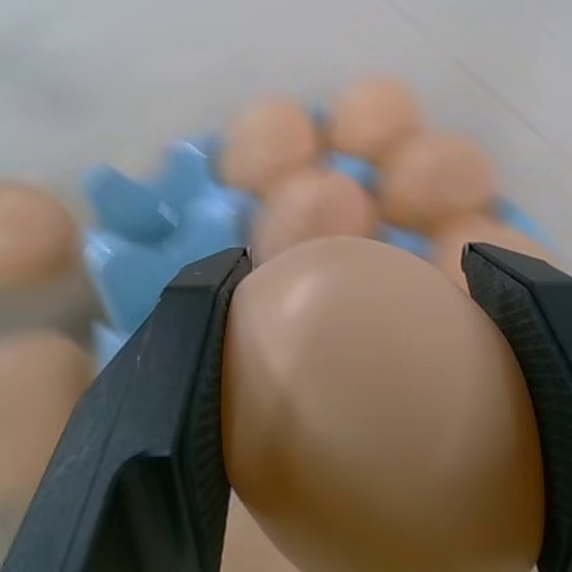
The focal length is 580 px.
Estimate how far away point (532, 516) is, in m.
0.065
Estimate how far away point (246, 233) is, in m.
0.207
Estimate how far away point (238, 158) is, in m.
0.229
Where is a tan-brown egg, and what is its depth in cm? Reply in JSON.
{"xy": [8, 233], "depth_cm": 20.2}
